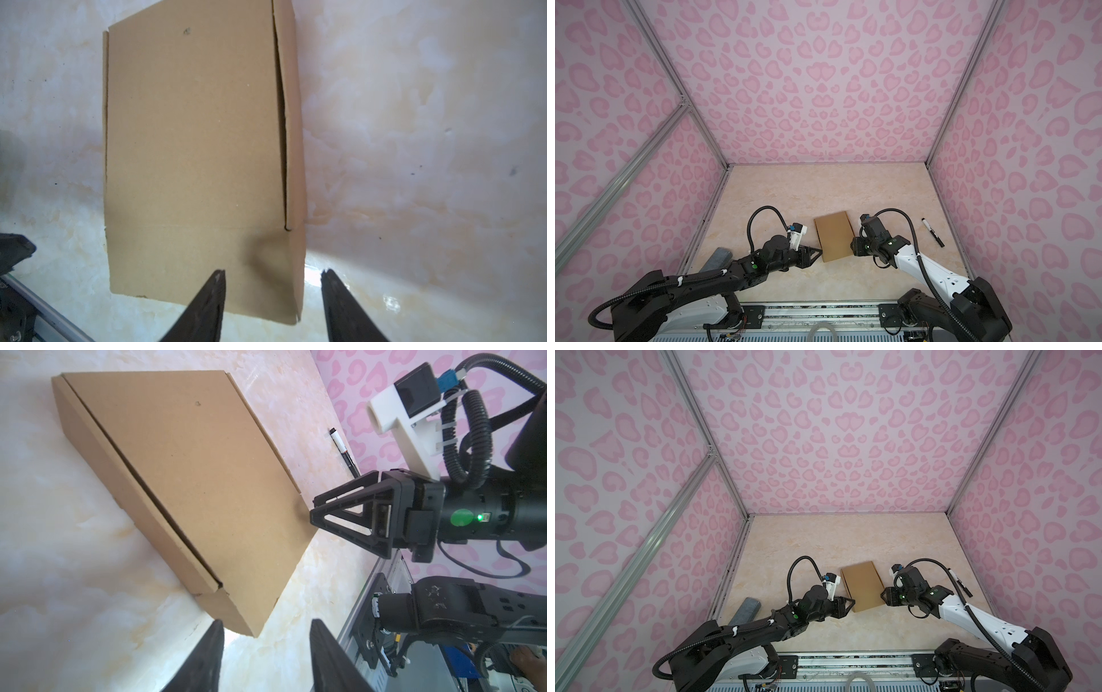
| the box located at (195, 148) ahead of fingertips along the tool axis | 0.056 m |
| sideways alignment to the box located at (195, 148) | left: 0.048 m |
